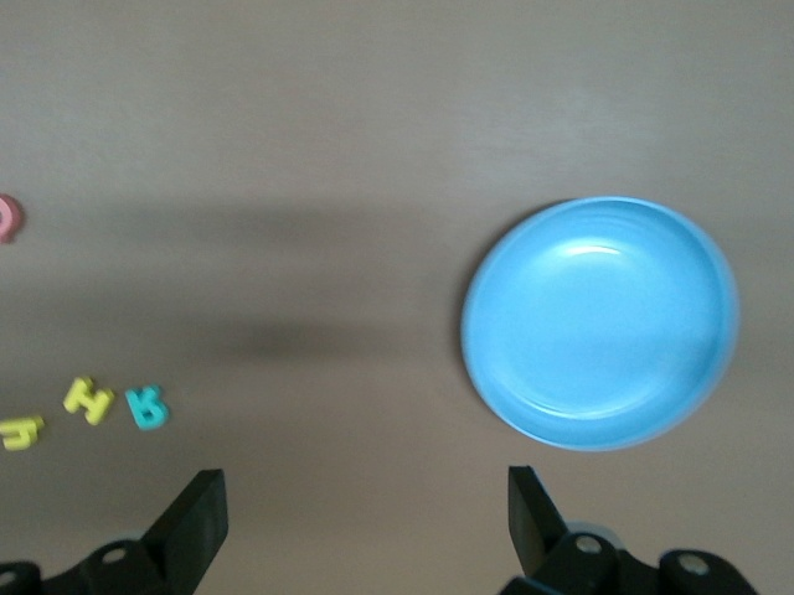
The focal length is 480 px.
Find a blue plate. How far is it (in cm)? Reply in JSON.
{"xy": [599, 325], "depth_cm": 37.3}
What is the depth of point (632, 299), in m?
0.367
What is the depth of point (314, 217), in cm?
36.5
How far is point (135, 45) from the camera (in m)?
0.339
